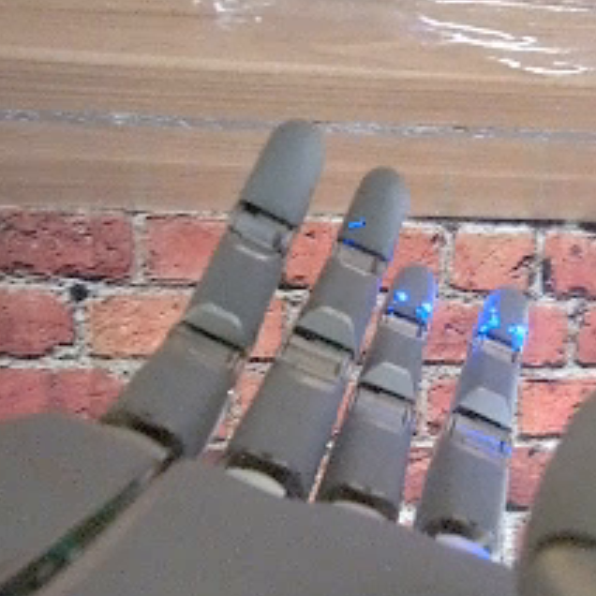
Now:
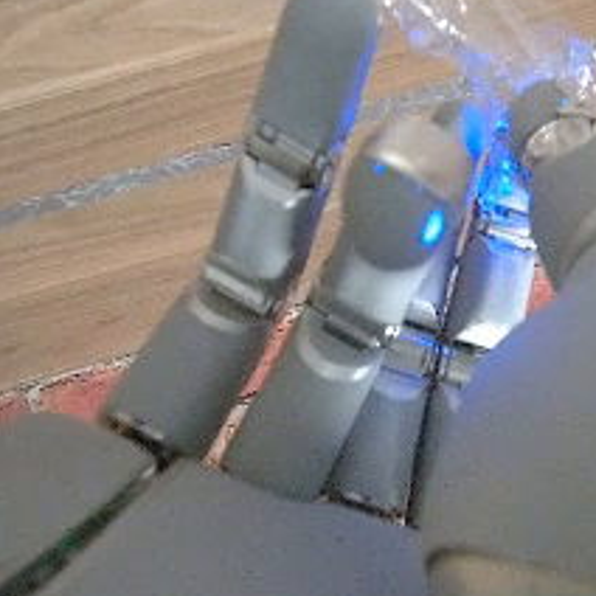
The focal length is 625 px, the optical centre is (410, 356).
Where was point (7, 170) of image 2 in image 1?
[281, 99]
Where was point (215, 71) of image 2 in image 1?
[510, 90]
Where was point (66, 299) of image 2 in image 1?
[229, 172]
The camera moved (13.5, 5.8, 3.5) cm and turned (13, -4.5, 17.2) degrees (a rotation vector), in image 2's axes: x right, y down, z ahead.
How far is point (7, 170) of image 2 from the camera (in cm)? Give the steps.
Match in image 1: (281, 99)
Lens distortion: small, but non-square pixels can throw off triangulation
Depth ≈ 30.4 cm
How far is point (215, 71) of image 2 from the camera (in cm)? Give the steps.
Match in image 1: (510, 90)
Lens distortion: small, but non-square pixels can throw off triangulation
Depth ≈ 28.5 cm
